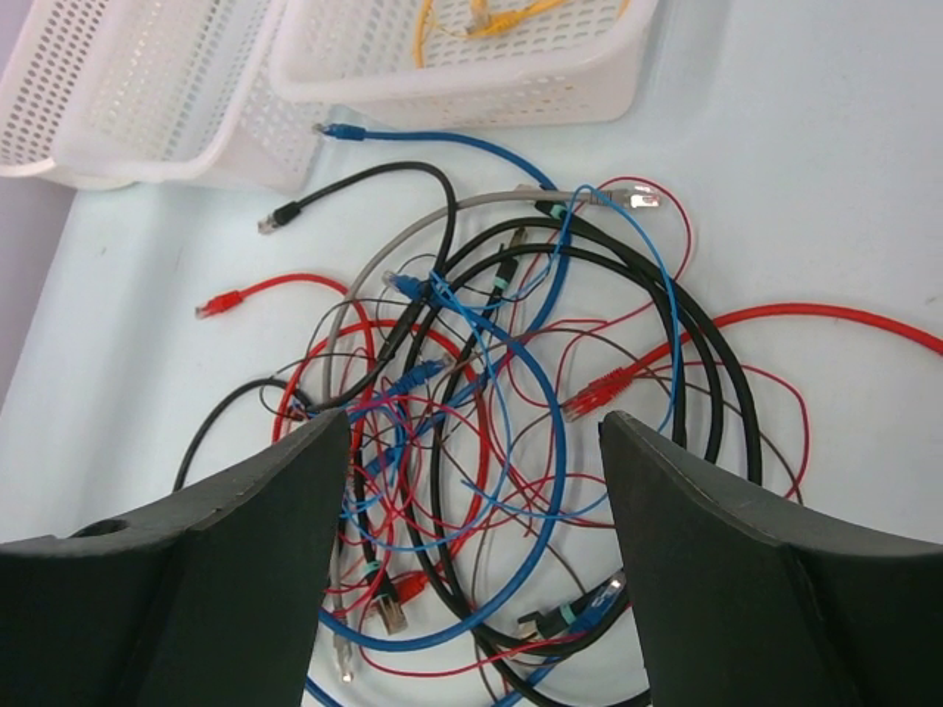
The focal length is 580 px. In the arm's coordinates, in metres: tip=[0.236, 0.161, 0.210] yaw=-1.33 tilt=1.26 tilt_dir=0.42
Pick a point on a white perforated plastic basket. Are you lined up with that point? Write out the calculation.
White perforated plastic basket: pixel (565, 67)
Going straight down, the gripper lands at: (646, 488)
Offset right in the image ≈ 0.004 m
Offset up in the image ≈ 0.192 m
Image right, in the arm's axes = (cos(yaw), sin(yaw)) = (cos(-1.33), sin(-1.33)) = (0.238, -0.971)
Image up, in the arm's axes = (-sin(yaw), cos(yaw)) = (0.971, 0.238)
Move = offset right · image right + offset up · image up = 0.004 · (0.238, -0.971) + 0.192 · (0.971, 0.238) = (0.187, 0.042) m
Goal = tip + move = (0.236, 0.161) + (0.187, 0.042) = (0.423, 0.203) m
Distance to move = √(0.187² + 0.042²) = 0.192 m
Lined up (within 0.02 m)? 0.192 ≥ 0.02, so no
